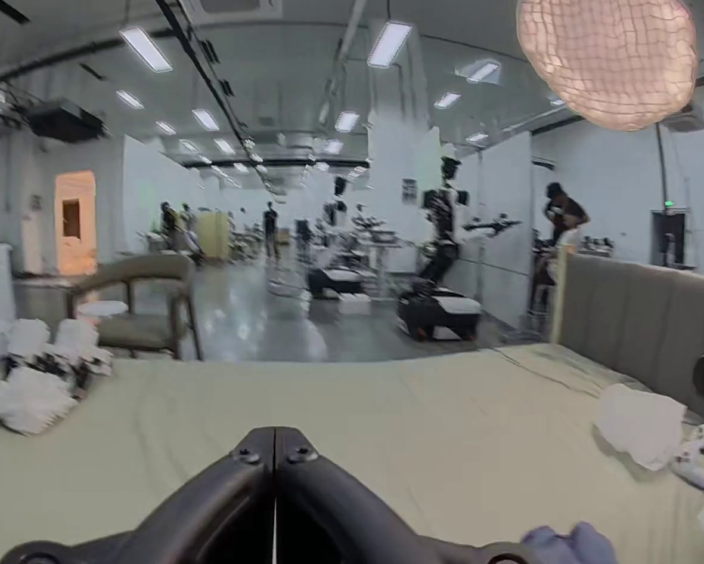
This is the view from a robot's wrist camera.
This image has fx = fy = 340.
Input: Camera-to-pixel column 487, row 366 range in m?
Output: 1.04
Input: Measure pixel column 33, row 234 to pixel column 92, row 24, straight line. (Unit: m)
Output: 4.56
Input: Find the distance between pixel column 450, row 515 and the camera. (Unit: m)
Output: 0.44
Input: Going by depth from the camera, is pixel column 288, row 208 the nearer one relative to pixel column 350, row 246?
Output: No
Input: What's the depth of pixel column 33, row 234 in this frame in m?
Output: 4.86
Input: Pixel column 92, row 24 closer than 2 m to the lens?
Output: No
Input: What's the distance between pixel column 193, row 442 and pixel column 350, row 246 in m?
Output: 4.09
